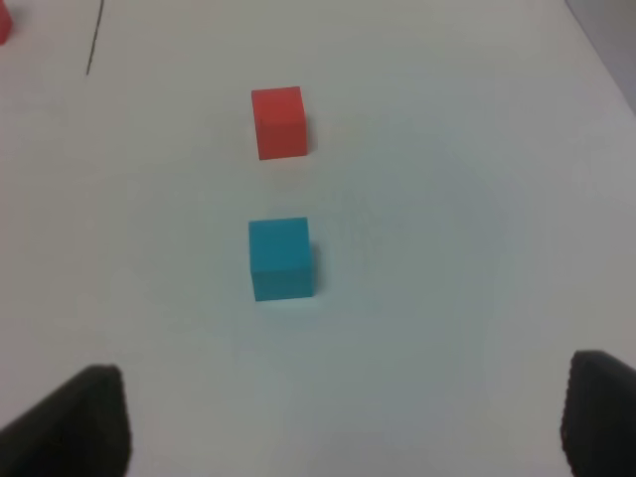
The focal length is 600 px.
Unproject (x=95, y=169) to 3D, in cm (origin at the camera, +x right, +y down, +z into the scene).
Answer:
(-18.6, -5.8, 50.6)

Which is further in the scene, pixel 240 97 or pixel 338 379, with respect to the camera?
pixel 240 97

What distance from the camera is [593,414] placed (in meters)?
0.110

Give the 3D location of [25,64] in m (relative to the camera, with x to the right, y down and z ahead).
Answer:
(-0.285, -0.169, 0.590)

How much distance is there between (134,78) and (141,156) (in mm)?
108

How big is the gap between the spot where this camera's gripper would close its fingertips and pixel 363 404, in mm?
276

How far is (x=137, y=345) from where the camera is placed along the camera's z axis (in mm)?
407

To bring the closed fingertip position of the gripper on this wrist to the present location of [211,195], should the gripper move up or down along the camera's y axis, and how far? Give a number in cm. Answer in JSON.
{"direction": "up", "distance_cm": 6.6}

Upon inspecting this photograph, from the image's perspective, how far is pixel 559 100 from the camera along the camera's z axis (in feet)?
1.884

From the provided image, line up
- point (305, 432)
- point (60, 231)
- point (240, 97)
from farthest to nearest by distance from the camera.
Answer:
point (240, 97) > point (60, 231) > point (305, 432)

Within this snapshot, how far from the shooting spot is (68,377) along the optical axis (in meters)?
0.392

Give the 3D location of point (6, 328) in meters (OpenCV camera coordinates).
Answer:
(-0.212, 0.060, 0.413)

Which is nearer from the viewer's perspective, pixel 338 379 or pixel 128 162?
pixel 338 379

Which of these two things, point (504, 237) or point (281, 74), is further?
point (281, 74)

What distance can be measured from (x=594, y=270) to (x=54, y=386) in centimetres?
38.5

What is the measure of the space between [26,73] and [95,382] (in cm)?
56.4

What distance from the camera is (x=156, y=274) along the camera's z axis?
0.442 metres

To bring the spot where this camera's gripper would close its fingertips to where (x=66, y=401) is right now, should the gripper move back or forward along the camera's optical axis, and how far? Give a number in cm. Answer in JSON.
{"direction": "back", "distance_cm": 2.2}

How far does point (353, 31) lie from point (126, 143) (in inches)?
10.53

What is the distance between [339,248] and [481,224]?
0.380 ft

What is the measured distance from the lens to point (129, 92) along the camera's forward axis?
56.8 cm

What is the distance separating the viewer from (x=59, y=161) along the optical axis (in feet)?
1.676

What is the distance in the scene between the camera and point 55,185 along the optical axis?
49.4 cm

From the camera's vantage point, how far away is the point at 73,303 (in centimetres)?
42.6

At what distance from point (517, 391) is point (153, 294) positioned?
0.838 feet

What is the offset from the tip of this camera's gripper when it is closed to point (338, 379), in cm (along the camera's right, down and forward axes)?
(0.9, 6.1, 27.5)

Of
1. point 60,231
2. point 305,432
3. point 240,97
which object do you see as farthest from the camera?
point 240,97
